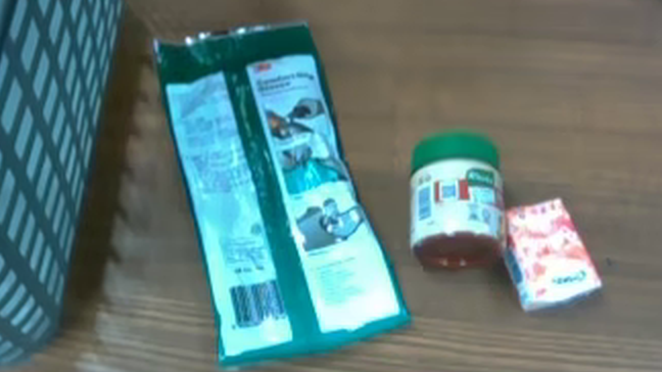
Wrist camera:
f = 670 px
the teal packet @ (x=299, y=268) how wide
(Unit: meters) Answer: 0.124 meters
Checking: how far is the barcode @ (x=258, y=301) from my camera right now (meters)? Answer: 0.473 meters
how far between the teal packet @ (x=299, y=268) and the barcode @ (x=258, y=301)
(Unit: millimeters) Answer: 39 millimeters
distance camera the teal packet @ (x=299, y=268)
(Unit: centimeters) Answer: 48.6 centimeters
